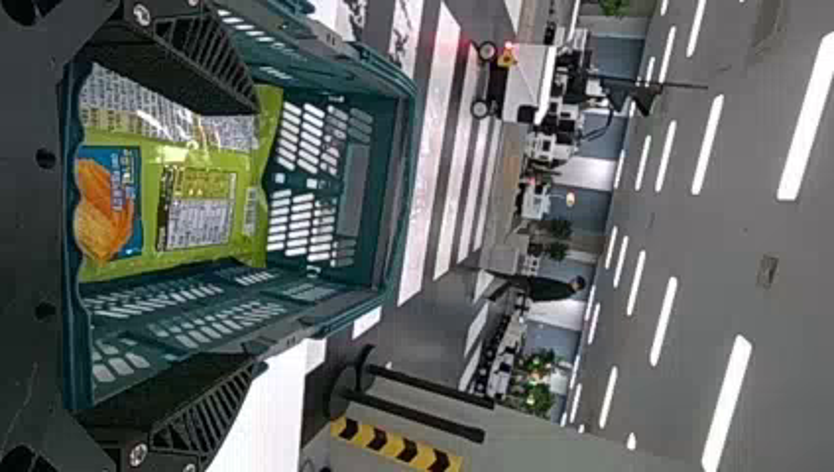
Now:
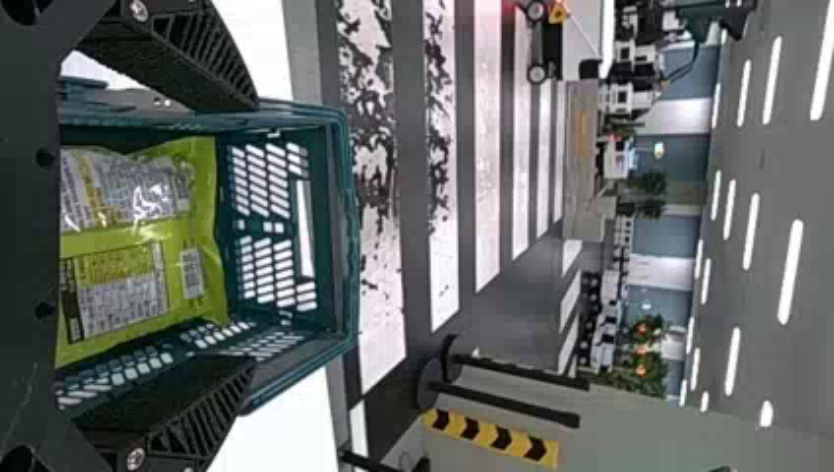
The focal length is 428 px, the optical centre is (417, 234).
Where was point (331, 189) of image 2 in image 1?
[392, 157]
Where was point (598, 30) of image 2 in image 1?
[539, 81]
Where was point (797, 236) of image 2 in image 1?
[672, 291]
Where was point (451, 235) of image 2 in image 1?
hidden
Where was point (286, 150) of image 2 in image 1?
[349, 114]
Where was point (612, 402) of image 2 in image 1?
[514, 421]
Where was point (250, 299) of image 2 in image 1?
[276, 252]
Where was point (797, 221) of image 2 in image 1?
[673, 277]
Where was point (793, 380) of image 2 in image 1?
[655, 415]
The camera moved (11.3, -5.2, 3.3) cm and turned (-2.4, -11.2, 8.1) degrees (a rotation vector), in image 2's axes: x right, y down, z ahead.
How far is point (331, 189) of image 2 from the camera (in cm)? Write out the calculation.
In image 1: (392, 157)
Lens distortion: small
Corrected for the turn = (392, 157) rotated by (2.4, 11.2, -8.1) degrees = (464, 136)
Parallax in x = 464 − 331 = 133 px
Pixels from centre = 464 − 417 = 47 px
Depth = (focal length × move right − pixels from centre × move ahead) ÷ parallax = (428 × 11.3 − 47 × 3.3) ÷ 133 = (4836.4 − 155.1) ÷ 133 = 4681.3 ÷ 133 = 35.2 cm
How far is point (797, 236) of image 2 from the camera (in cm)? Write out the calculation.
In image 1: (672, 291)
Lens distortion: small
Corrected for the turn = (672, 291) rotated by (2.4, 11.2, -8.1) degrees = (806, 232)
Parallax in x = 806 − 797 = 9 px, too small to triangulate
Depth by eye ≈ 483.3 cm
